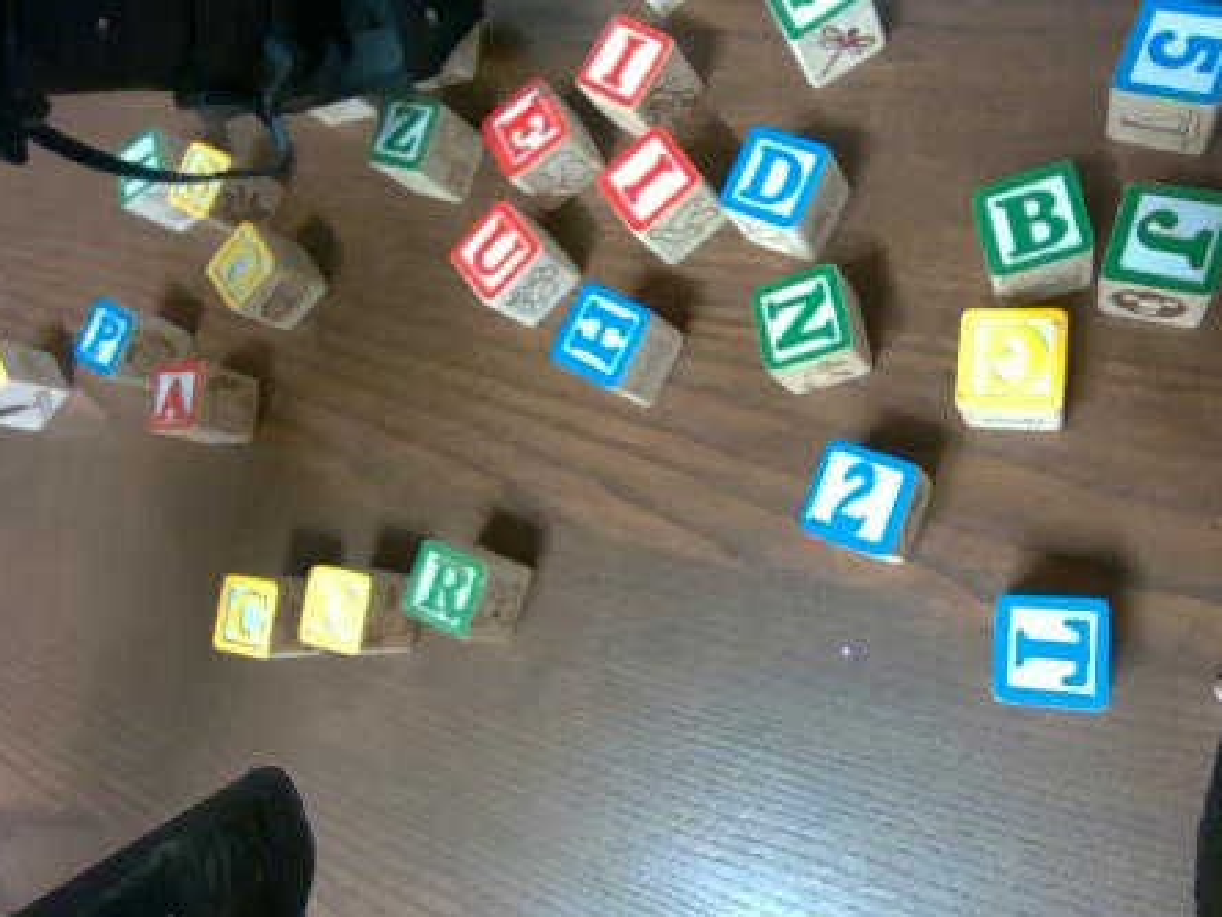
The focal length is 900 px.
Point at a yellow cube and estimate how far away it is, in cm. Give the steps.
Position in the image: (1016, 340)
Edge pixels: (1011, 309), (1011, 428)
Apparent size = 428 − 309 = 119 px
True size ≈ 3.5 cm
Distance from the camera = focal length × true size / apparent size = 900 × 3.5 / 119 = 26.5 cm
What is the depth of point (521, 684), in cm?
33.7
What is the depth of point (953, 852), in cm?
27.6
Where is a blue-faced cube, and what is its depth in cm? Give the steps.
Position in the image: (617, 345)
Edge pixels: (567, 319), (671, 370)
Apparent size = √((671 − 567)² + (370 − 319)²) = 116 px
True size ≈ 4.1 cm
Distance from the camera = focal length × true size / apparent size = 900 × 4.1 / 116 = 31.8 cm
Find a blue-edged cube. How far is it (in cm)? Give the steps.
Position in the image: (1052, 629)
Edge pixels: (994, 652), (1110, 652)
Apparent size = 1110 − 994 = 116 px
True size ≈ 3.0 cm
Distance from the camera = focal length × true size / apparent size = 900 × 3.0 / 116 = 23.3 cm
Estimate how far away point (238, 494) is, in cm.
40.1
